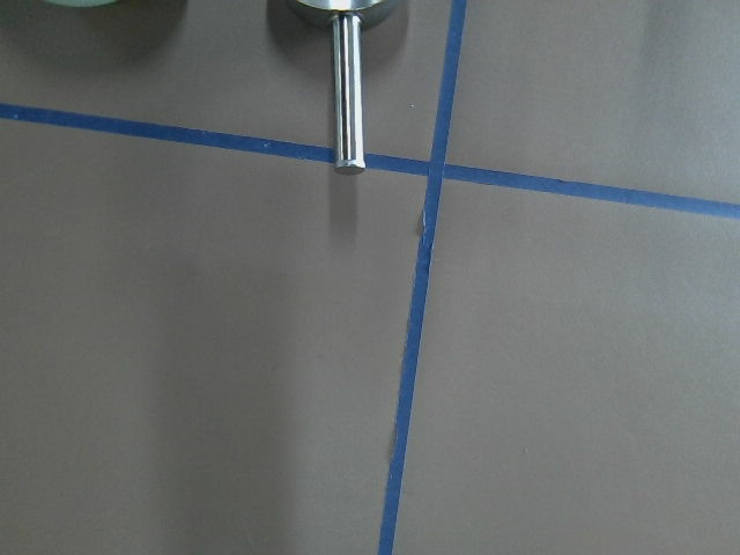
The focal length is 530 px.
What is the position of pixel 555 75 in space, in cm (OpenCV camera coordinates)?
(12.9, -14.0, 37.4)

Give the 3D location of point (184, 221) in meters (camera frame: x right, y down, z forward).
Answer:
(-0.127, -0.037, 0.364)

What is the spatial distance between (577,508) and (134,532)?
0.308 m

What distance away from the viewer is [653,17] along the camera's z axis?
37.7 cm

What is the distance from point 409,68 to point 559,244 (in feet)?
0.526

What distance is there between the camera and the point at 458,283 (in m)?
0.372

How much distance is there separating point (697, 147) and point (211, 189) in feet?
1.126

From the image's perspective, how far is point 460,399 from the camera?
0.373 metres

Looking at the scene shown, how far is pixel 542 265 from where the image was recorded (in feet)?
1.230

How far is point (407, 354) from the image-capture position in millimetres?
372

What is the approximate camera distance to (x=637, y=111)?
1.237 feet

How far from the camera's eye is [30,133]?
1.178 feet

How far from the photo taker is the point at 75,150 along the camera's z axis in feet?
1.183

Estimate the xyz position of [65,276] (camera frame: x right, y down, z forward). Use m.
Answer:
(-0.207, 0.001, 0.361)

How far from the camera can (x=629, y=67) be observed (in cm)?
37.6

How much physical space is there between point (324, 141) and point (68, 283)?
0.198 m

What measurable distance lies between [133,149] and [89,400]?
0.173 meters

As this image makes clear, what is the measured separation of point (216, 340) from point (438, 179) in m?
0.189
